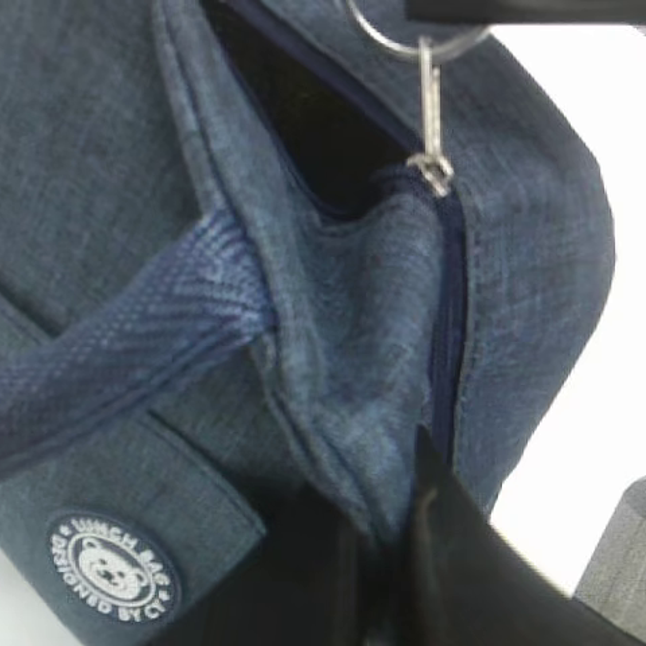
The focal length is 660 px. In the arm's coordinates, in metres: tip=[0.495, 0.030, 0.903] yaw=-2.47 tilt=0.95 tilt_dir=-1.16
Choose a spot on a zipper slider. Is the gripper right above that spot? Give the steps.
Zipper slider: at (434, 174)
Going straight down, the gripper lands at: (234, 597)
Gap right in the picture ≈ -0.003 m
Gap up in the picture ≈ 0.047 m
Picture right, in the arm's axes = (cos(yaw), sin(yaw)) = (cos(-2.47), sin(-2.47)) = (-0.783, -0.622)
Picture up, in the arm's axes = (-sin(yaw), cos(yaw)) = (0.622, -0.783)
Move = gap right × picture right + gap up × picture up = -0.003 × (-0.783, -0.622) + 0.047 × (0.622, -0.783) = (0.032, -0.035) m
Goal = tip + move = (0.495, 0.030) + (0.032, -0.035) = (0.527, -0.005) m
Length of the move = √(0.032² + (-0.035)²) = 0.047 m
Lined up (within 0.02 m)? 0.047 ≥ 0.02, so no
